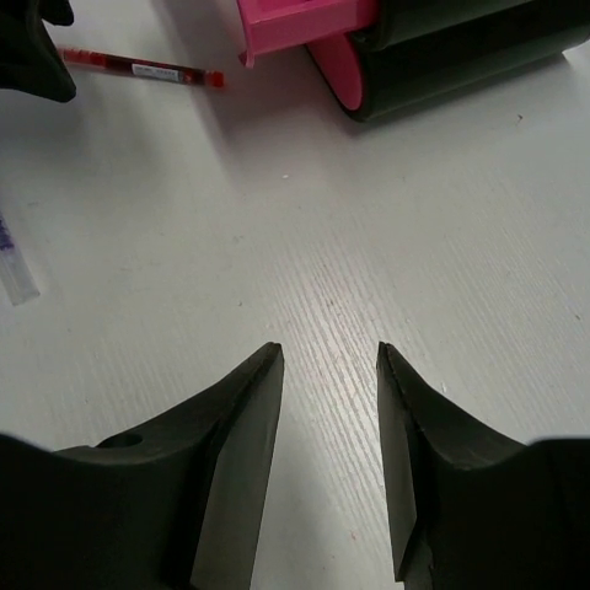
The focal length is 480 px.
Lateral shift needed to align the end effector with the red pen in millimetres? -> Best guess: 136 millimeters left.
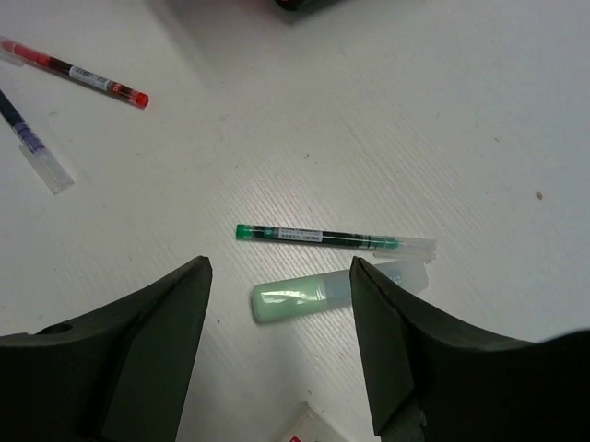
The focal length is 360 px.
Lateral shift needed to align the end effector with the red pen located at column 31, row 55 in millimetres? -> Best guess: 193 millimeters left.
